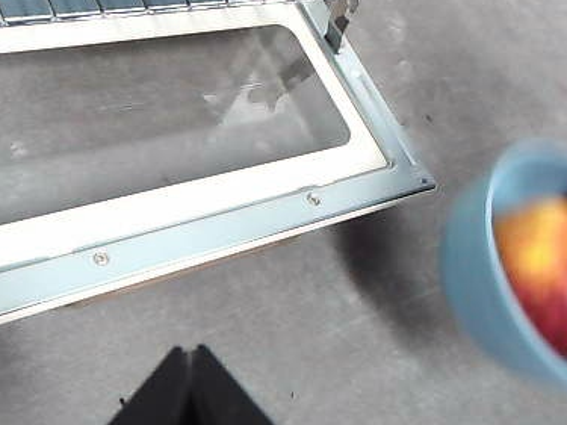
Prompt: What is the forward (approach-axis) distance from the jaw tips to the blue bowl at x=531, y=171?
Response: approx. 24 centimetres

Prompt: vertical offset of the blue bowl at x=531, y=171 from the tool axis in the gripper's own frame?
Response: down by 4 centimetres

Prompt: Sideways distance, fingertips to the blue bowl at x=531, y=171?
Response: right by 18 centimetres

